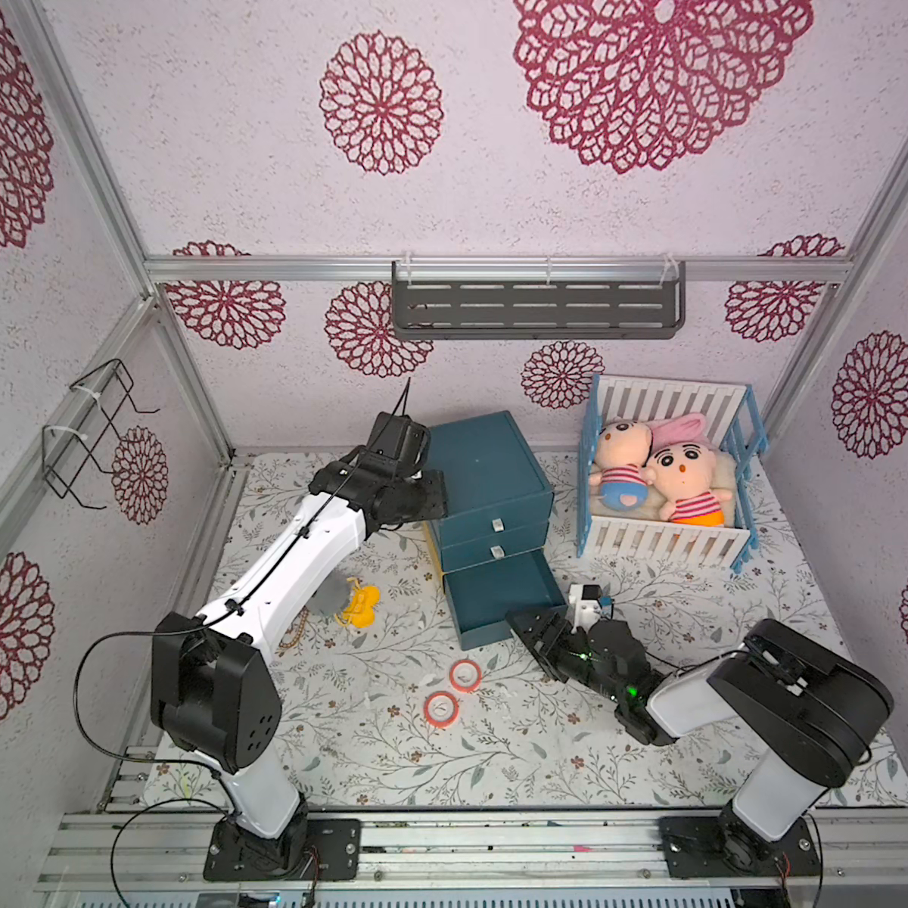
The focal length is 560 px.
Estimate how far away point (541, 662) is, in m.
0.83
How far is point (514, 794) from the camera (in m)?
0.80
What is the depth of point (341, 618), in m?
0.98
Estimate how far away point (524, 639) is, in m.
0.81
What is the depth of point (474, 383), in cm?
116.7
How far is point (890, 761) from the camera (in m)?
0.83
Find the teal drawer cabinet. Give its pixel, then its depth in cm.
(489, 548), 94.0 cm
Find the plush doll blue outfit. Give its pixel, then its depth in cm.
(623, 447), 104.6 cm
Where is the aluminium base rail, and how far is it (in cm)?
(859, 847), 77.4 cm
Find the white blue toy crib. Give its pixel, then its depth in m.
(731, 412), 1.090 m
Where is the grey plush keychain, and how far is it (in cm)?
(332, 598), 94.5 cm
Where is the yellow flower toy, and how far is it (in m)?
(361, 612), 0.989 m
